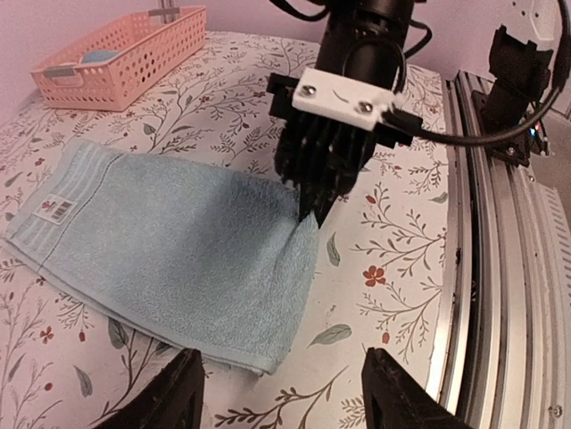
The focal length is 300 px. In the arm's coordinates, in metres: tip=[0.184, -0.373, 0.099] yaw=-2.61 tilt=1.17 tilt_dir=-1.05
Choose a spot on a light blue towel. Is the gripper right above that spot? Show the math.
Light blue towel: pixel (194, 254)
Spot straight below the gripper: (279, 395)
Gap right in the picture ≈ -0.062 m
Gap up in the picture ≈ 0.093 m
Picture right, in the arm's axes = (cos(yaw), sin(yaw)) = (cos(-2.61), sin(-2.61)) = (-0.862, -0.507)
Picture up, in the arm's axes = (-sin(yaw), cos(yaw)) = (0.507, -0.862)
Move = gap right * picture right + gap up * picture up = -0.062 * (-0.862, -0.507) + 0.093 * (0.507, -0.862) = (0.101, -0.049) m
Goal = tip + move = (0.184, -0.373) + (0.101, -0.049) = (0.285, -0.422) m
Length of the move = sqrt(0.101^2 + (-0.049)^2) = 0.112 m
Lined up (within 0.02 m)? 0.112 >= 0.02, so no
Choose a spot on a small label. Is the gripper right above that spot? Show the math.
Small label: pixel (56, 207)
Spot straight below the gripper: (279, 395)
Gap right in the picture ≈ -0.216 m
Gap up in the picture ≈ 0.135 m
Picture right, in the arm's axes = (cos(yaw), sin(yaw)) = (cos(-2.61), sin(-2.61)) = (-0.862, -0.507)
Picture up, in the arm's axes = (-sin(yaw), cos(yaw)) = (0.507, -0.862)
Move = gap right * picture right + gap up * picture up = -0.216 * (-0.862, -0.507) + 0.135 * (0.507, -0.862) = (0.255, -0.007) m
Goal = tip + move = (0.184, -0.373) + (0.255, -0.007) = (0.439, -0.380) m
Length of the move = sqrt(0.255^2 + (-0.007)^2) = 0.255 m
Lined up (within 0.02 m)? 0.255 >= 0.02, so no
